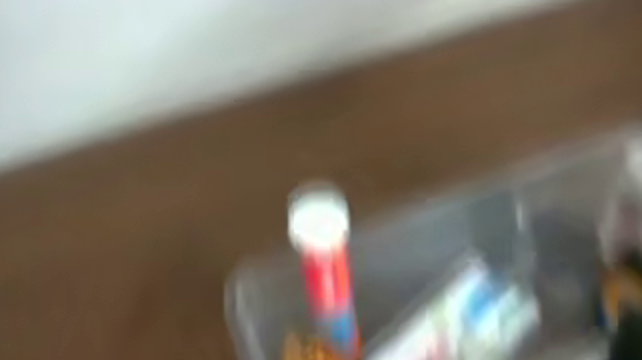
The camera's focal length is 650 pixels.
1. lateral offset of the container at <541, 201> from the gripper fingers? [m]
0.170 meters right.
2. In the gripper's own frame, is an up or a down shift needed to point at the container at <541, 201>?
Down.
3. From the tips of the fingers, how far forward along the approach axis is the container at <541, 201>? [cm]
31.3 centimeters.
